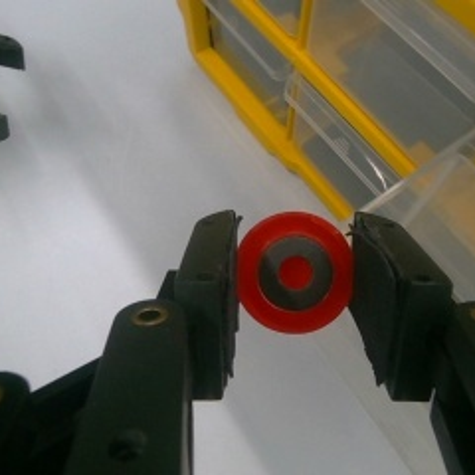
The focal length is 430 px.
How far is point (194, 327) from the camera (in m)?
0.08
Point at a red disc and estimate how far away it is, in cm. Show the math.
Pixel: (287, 224)
Endpoints: (294, 212), (294, 333)
Size in the image = 333 − 212 = 121 px
Physical size ≈ 2.9 cm
Distance = focal length × physical size ÷ size in the image = 430 × 2.9 ÷ 121 = 10.3 cm
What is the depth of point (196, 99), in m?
0.40
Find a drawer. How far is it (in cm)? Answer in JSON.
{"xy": [353, 167], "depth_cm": 26.1}
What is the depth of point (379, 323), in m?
0.09
